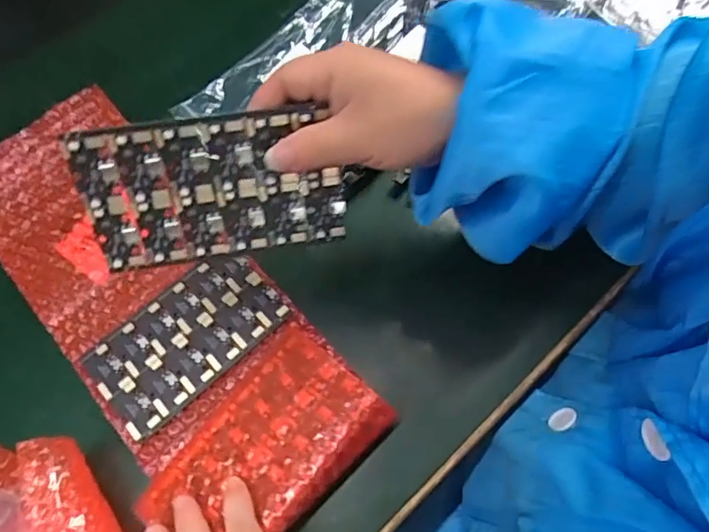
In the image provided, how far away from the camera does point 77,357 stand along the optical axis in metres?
0.381

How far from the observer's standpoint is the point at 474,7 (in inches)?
9.24

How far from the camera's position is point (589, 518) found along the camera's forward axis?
0.266m

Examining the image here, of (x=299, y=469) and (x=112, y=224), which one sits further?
(x=299, y=469)

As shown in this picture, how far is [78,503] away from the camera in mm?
310

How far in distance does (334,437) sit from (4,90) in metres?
0.578

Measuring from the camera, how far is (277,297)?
0.386m

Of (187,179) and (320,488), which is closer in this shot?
(187,179)

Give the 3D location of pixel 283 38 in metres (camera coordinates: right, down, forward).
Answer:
(-0.063, -0.201, 0.471)

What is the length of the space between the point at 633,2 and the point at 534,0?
0.284 feet

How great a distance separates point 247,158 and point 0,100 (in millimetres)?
517

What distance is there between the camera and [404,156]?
255mm

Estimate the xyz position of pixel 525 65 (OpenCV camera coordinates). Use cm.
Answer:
(7.4, -8.7, 22.9)

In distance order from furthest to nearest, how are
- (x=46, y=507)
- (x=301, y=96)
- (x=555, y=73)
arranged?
(x=46, y=507)
(x=301, y=96)
(x=555, y=73)

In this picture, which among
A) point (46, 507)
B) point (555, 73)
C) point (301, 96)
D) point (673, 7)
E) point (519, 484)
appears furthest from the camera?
point (673, 7)

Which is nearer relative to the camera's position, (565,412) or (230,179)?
(230,179)

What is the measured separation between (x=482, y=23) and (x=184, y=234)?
184 mm

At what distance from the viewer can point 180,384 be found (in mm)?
367

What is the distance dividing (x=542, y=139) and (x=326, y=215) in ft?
0.396

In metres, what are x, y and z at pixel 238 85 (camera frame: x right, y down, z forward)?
(-0.099, -0.154, 0.455)

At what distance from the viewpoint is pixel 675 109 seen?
10.11 inches

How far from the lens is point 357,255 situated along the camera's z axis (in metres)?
0.424

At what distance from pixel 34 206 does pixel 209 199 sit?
0.225m
